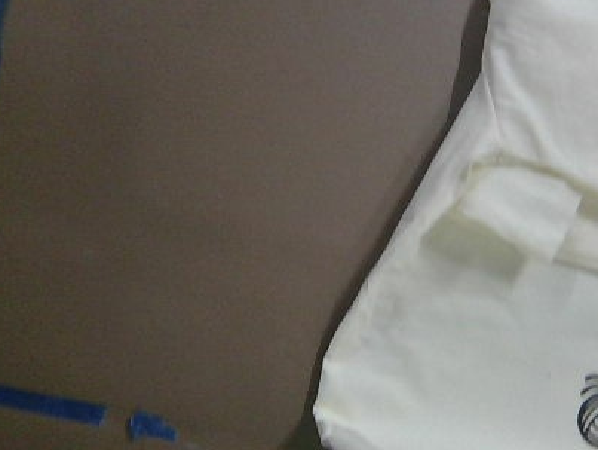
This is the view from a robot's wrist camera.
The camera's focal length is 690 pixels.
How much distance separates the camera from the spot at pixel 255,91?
Around 14in.
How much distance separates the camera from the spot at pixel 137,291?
Around 14in.
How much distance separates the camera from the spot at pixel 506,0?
Around 14in.
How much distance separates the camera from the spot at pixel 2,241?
Around 14in.
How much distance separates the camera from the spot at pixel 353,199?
Around 14in.
